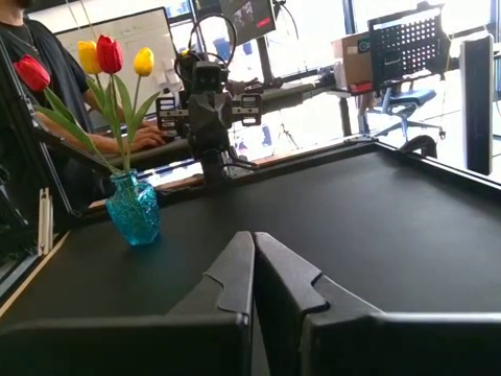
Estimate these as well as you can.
Q1. Measuring in pixels up from the bottom edge of the photo, is the red tulip at x=109, y=48 at a lesser height than the blue vase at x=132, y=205?
A1. no

Q2. Suppose the image is cut down the middle and the two halves trade places. Would the blue vase then sit in the right-hand half?
A2. yes

